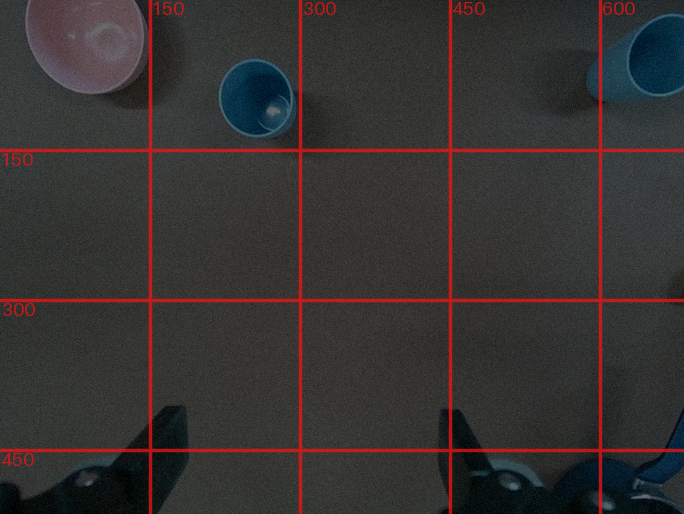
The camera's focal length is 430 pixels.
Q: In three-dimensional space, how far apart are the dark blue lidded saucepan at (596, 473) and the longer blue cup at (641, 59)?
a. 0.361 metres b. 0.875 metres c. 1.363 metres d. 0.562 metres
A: d.
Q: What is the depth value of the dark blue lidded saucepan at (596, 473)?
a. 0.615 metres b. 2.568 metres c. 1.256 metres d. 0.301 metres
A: a.
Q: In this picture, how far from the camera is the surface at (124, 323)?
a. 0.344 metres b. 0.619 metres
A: b.
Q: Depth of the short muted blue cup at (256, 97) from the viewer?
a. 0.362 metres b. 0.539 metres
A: b.
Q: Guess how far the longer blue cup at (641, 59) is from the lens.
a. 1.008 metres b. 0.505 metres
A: b.
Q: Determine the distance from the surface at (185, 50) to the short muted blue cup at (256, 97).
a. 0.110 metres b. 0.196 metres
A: a.
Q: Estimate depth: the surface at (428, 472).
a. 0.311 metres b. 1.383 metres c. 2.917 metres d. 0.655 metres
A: d.
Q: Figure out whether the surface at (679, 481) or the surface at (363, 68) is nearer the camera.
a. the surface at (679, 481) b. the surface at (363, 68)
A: b.
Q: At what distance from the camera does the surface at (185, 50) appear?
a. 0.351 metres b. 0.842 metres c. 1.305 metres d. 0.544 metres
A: d.
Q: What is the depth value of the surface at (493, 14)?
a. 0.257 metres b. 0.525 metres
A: b.
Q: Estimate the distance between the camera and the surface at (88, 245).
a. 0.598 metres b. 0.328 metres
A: a.
